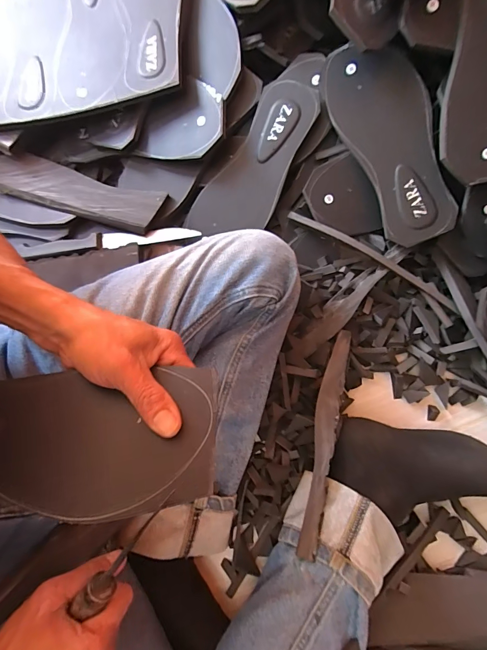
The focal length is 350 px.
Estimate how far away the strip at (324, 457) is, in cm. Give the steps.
Edge pixels: (340, 331), (305, 560)
Real span ≈ 26.7 cm
Span in pixels = sqrt((340 - 305)^2 + (560 - 331)^2) = 232 px
Distance = focal length * real span / span in pixels = 350 * 26.7 / 232 = 40.3 cm
